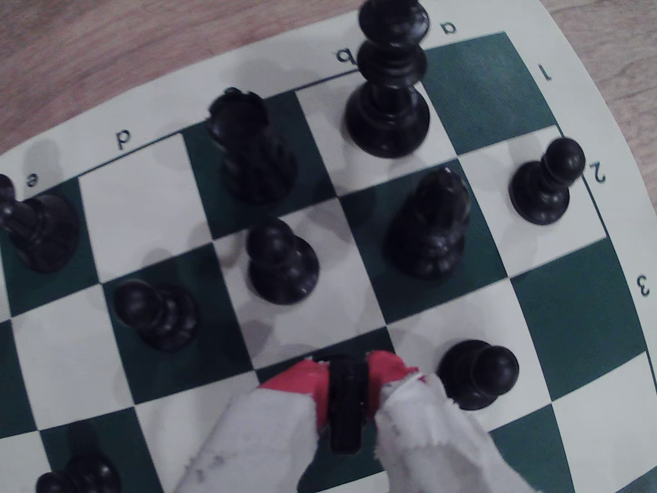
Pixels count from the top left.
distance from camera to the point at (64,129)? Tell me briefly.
About 16.9 centimeters from the camera.
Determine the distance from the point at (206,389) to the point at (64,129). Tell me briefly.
Roughly 10.0 centimeters.
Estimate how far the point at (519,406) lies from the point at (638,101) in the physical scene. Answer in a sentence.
The distance is about 11.3 centimeters.
